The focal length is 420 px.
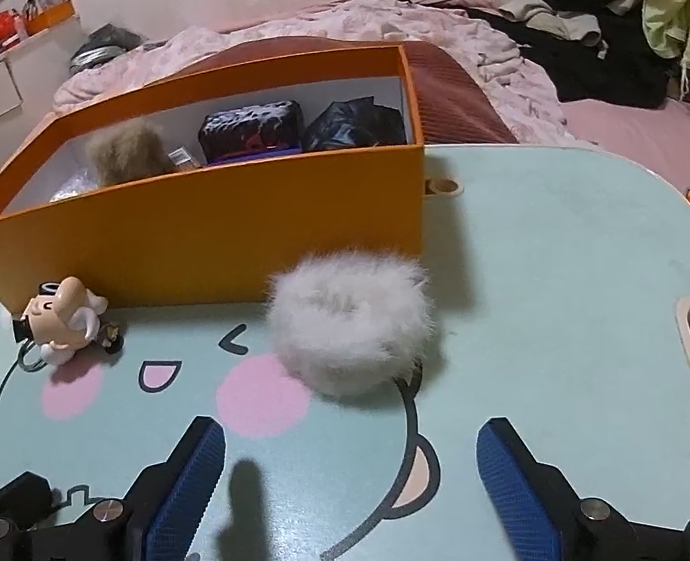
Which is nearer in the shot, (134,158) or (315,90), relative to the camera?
(134,158)

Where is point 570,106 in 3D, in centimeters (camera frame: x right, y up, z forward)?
(39.7, 31.8, 63.1)

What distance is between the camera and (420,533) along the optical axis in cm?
10.0

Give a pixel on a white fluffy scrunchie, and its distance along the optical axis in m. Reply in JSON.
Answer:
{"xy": [351, 325], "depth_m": 0.126}

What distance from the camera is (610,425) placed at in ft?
0.371

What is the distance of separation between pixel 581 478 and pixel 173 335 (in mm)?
160

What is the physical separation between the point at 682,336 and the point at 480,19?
1.002m

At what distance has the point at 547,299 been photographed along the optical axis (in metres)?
0.154

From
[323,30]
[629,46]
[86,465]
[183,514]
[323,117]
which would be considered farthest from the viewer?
[629,46]

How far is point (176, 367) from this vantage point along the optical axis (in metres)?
0.152

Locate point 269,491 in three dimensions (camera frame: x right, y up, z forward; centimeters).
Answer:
(-2.3, -6.3, 11.4)

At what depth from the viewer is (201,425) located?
101 mm

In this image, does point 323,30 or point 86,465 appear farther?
point 323,30

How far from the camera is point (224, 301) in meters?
0.171

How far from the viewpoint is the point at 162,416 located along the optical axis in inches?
5.38

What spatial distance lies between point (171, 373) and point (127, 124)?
0.131m

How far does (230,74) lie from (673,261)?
25.3 cm

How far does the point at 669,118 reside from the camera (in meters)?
0.618
